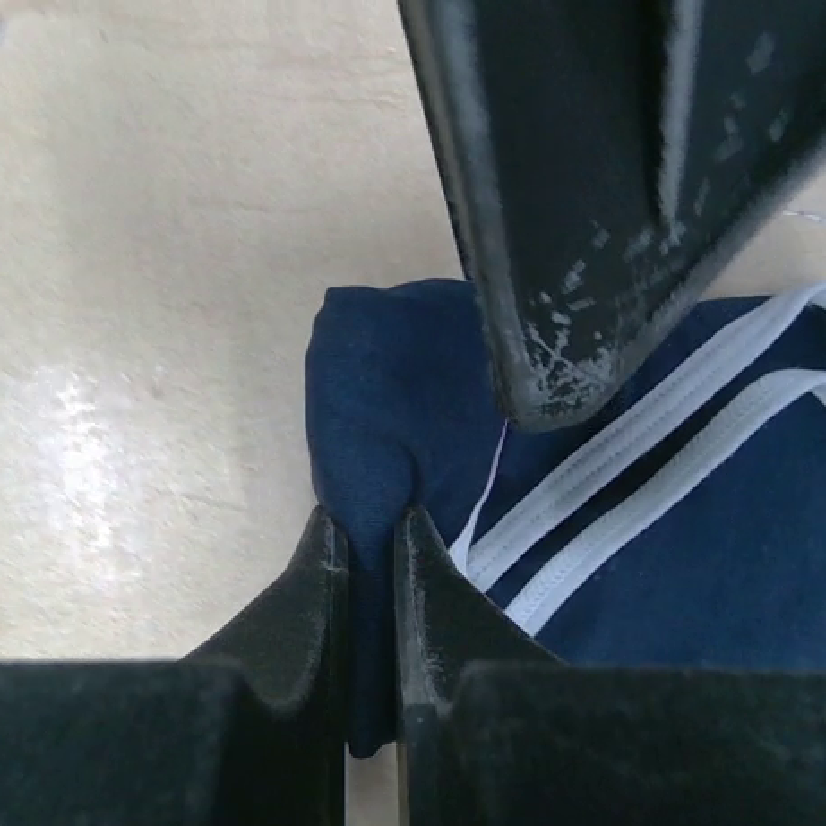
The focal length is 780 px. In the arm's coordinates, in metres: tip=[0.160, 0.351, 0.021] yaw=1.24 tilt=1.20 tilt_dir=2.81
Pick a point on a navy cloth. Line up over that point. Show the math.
Navy cloth: at (807, 568)
Where the gripper would land: (375, 539)
Gap right in the image ~ 0.086 m
Gap up in the image ~ -0.008 m
Image right, in the arm's axes = (cos(yaw), sin(yaw)) = (cos(1.24), sin(1.24)) = (0.325, 0.946)
Image up, in the arm's axes = (-sin(yaw), cos(yaw)) = (-0.946, 0.325)
Move = gap right * image right + gap up * image up = 0.086 * (0.325, 0.946) + (-0.008) * (-0.946, 0.325) = (0.036, 0.079) m
New position = tip + move = (0.160, 0.351) + (0.036, 0.079) = (0.196, 0.430) m
Distance to move = sqrt(0.036**2 + 0.079**2) = 0.087 m
Lined up before moving (within 0.02 m)? 0.087 >= 0.02, so no
